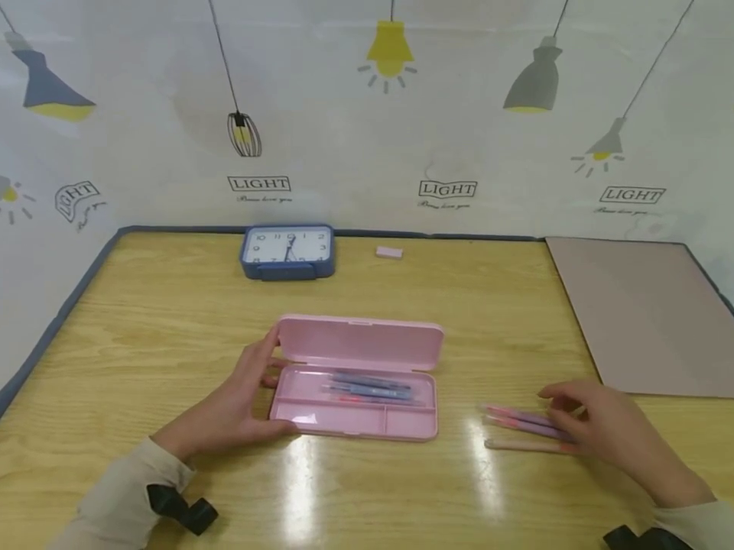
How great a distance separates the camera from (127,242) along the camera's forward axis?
2.189ft

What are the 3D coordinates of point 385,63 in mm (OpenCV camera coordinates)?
(22, -275, 448)

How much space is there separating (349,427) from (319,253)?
11.59 inches

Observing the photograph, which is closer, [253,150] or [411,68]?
[411,68]

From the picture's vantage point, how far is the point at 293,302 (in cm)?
59.1

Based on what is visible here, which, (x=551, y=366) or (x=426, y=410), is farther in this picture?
(x=551, y=366)

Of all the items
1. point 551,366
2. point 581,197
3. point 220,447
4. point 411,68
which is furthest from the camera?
point 581,197

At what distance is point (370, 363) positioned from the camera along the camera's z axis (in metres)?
0.49

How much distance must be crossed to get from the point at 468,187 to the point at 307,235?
10.81 inches

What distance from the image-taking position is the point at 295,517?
41.6 centimetres

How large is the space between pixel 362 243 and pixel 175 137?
0.33 meters

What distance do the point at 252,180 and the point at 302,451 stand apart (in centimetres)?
42.6

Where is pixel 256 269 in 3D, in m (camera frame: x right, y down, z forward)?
(-0.171, -0.009, 0.597)

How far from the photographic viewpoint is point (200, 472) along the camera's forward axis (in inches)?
16.89

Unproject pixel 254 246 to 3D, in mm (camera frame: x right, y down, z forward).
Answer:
(-183, -52, 629)

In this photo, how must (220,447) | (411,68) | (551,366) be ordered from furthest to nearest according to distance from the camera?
(551,366) > (411,68) > (220,447)

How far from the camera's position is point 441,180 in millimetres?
588

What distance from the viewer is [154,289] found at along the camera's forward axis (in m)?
0.61

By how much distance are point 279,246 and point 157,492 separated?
388 mm

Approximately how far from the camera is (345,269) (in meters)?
0.63

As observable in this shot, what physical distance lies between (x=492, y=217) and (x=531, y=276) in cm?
12.5

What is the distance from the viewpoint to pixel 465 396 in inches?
19.20

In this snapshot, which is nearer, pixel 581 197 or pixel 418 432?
pixel 418 432
